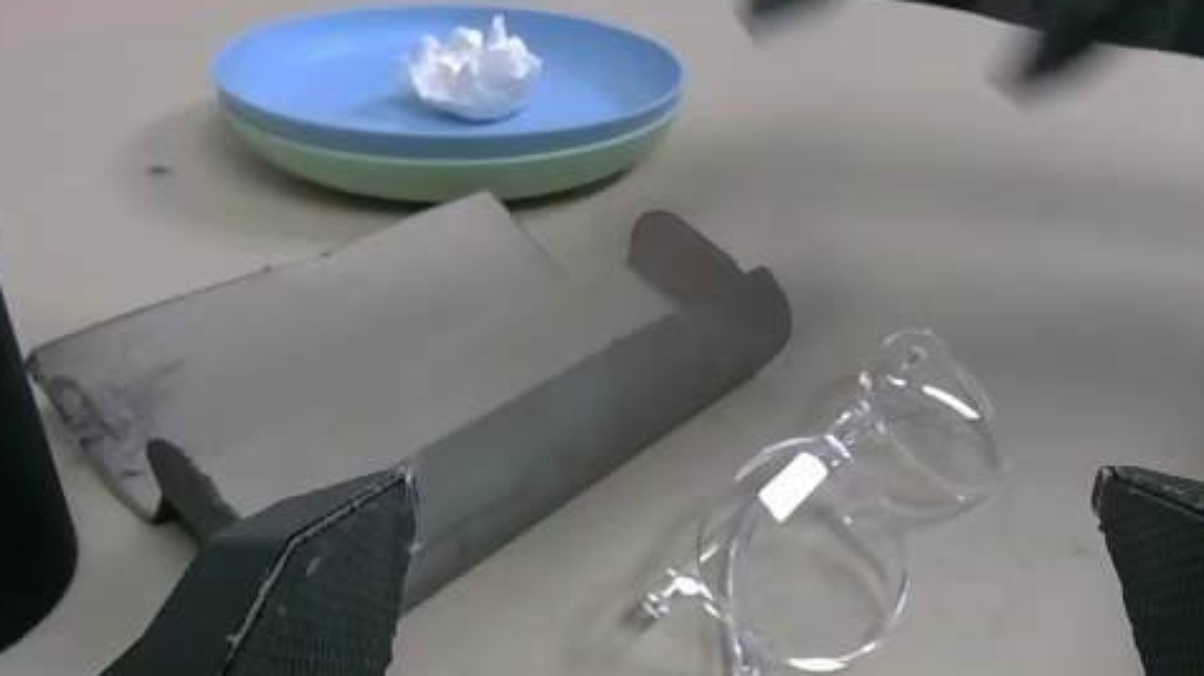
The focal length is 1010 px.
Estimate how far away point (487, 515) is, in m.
0.233
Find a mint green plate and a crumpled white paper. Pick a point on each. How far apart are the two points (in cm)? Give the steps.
Mint green plate: at (422, 170), depth ~ 37.0 cm
Crumpled white paper: at (475, 62), depth ~ 43.3 cm
Offset in the image plane ~ 6.4 cm
Depth offset = 43.3 - 37.0 = 6.3 cm
Distance = sqrt(offset in the image plane**2 + depth offset**2) = sqrt(6.4**2 + 6.3**2) = 9.0 cm
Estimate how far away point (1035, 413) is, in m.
0.296
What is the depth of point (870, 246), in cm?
38.0
